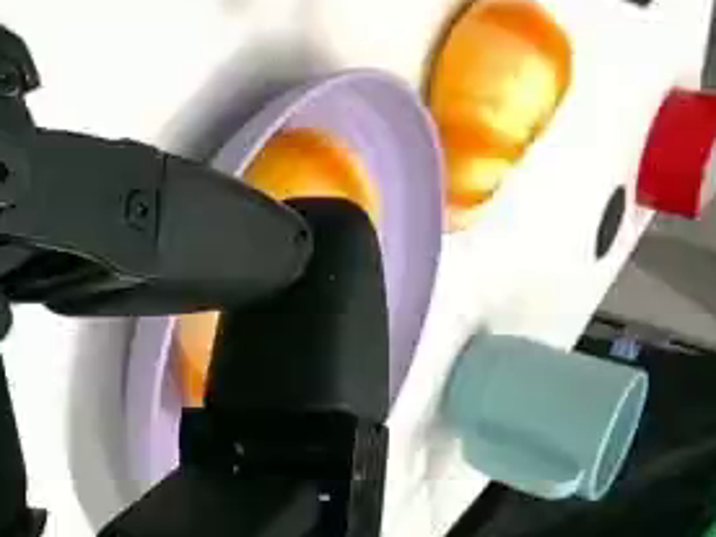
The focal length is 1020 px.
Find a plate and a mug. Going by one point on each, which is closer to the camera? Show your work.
Plate: pixel (393, 125), depth ≈ 38.4 cm
Mug: pixel (548, 421), depth ≈ 55.2 cm
Compare the depths: 38.4 < 55.2
Closer to the camera: plate
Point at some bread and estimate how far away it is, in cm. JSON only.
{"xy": [289, 169], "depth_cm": 31.9}
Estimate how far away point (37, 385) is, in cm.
29.2
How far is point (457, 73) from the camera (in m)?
0.425
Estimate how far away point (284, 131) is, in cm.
33.1
